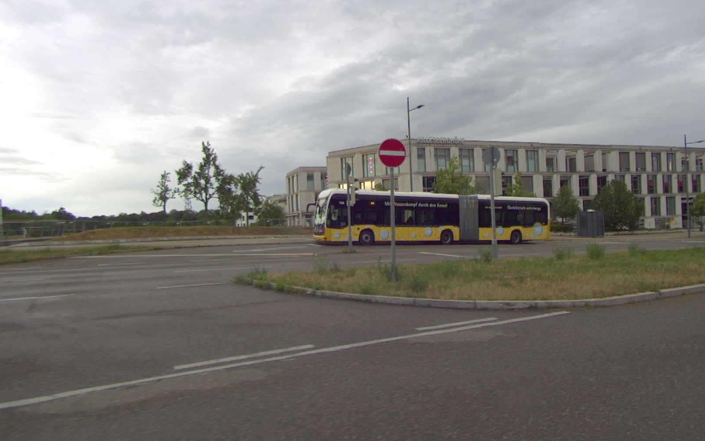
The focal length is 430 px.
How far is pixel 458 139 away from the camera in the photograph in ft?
209

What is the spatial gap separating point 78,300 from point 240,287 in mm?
3016

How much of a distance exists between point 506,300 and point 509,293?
0.41m

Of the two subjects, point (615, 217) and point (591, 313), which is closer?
point (591, 313)

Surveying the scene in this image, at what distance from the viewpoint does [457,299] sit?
7294 mm

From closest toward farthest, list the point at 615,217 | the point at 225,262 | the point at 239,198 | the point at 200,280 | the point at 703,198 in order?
the point at 200,280 < the point at 225,262 < the point at 239,198 < the point at 703,198 < the point at 615,217

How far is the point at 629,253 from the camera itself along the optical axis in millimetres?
15793

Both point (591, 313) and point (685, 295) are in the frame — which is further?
point (685, 295)

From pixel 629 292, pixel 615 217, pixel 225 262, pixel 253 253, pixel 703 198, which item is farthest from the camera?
pixel 615 217

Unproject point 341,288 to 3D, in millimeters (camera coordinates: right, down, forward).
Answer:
(-212, 1257, 8270)

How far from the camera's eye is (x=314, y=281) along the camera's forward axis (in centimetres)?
910

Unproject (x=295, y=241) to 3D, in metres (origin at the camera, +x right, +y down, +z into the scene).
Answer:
(-3.61, 1.25, 27.43)

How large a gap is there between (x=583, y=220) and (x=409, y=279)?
45037mm

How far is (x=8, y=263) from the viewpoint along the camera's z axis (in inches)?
606

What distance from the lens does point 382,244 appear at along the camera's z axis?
82.6 ft

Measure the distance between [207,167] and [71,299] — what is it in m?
29.4

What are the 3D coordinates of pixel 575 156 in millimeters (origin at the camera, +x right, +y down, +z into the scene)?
(37850, -10397, 72325)

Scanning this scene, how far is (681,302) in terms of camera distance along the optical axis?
7.73 metres

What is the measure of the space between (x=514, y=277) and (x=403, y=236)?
727 inches

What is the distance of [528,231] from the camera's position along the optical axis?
104 ft

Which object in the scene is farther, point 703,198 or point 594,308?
point 703,198

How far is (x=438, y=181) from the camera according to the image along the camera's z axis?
35.0m

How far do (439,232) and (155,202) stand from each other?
27472mm
